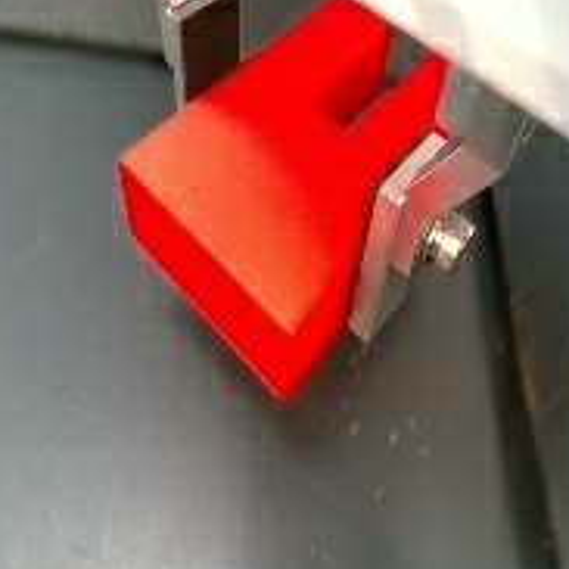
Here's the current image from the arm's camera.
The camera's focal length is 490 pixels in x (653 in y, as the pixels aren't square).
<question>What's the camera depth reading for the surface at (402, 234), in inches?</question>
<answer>Depth: 4.5 inches.</answer>
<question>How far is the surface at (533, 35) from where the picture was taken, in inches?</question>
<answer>That's 2.6 inches.</answer>
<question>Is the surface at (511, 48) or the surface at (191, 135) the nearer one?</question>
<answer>That's the surface at (511, 48).</answer>
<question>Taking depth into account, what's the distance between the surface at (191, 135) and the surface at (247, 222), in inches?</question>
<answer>About 1.2 inches apart.</answer>
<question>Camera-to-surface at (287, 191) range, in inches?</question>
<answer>Depth: 5.4 inches.</answer>
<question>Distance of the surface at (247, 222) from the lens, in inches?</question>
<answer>It's about 5.1 inches away.</answer>
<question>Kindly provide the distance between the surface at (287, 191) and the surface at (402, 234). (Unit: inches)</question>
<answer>About 1.5 inches, straight-line.</answer>
